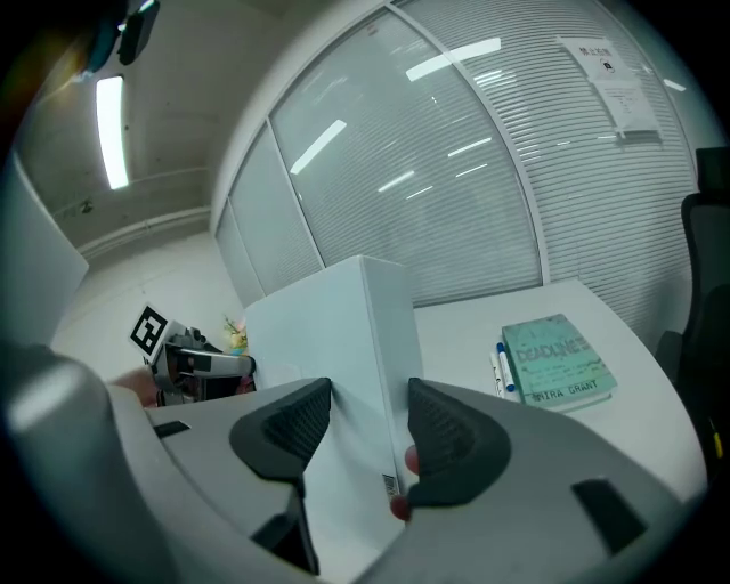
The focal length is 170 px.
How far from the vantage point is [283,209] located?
1174 millimetres

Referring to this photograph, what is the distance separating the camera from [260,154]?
1.098 metres

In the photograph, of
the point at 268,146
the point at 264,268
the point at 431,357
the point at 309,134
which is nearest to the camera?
the point at 431,357

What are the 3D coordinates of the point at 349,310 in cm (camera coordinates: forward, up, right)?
(10.5, -1.2, -1.0)

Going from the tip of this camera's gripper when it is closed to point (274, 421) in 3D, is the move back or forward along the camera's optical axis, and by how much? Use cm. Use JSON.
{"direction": "back", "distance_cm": 4.5}

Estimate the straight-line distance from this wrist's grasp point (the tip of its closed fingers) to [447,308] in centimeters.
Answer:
74.9

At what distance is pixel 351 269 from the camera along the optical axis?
0.105 meters

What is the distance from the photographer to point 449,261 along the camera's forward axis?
0.750m

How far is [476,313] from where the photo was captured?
60.7 cm

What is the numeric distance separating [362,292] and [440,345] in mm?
515

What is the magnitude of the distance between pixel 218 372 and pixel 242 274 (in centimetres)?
241.3

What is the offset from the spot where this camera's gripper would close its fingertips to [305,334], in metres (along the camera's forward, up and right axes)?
(0.015, 0.022, -0.038)

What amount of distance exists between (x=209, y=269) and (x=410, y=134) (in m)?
3.205

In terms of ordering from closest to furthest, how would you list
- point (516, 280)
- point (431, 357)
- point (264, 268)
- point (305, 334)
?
point (305, 334), point (431, 357), point (516, 280), point (264, 268)

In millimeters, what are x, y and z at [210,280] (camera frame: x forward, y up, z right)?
(2227, 192, -2508)

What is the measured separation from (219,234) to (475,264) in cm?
317.2

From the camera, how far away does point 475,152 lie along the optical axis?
514mm

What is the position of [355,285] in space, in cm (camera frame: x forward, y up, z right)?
(10.4, 0.4, -0.7)

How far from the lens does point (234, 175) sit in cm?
136.2

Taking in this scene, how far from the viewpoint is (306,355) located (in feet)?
0.398

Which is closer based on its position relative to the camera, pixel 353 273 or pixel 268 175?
pixel 353 273

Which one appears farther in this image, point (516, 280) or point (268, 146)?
point (268, 146)

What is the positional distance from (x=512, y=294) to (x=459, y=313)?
0.248m

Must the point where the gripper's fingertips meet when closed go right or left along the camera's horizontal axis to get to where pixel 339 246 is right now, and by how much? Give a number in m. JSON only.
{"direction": "left", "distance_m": 0.161}

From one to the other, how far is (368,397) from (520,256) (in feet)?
2.696

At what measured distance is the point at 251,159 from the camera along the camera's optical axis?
1173mm

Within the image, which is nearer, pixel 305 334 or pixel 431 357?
pixel 305 334
